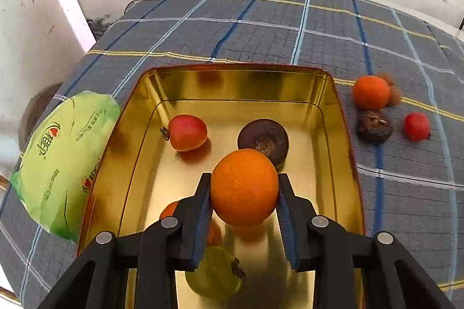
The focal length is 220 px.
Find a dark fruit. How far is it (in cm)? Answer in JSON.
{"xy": [263, 138], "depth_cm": 17.1}
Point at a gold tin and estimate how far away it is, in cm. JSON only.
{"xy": [344, 130], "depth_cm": 15.1}
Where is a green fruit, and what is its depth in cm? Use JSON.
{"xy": [215, 273], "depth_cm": 10.9}
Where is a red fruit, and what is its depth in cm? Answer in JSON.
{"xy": [187, 132], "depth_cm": 17.8}
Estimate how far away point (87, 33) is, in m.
0.73
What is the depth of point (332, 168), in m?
0.17
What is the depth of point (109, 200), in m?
0.14
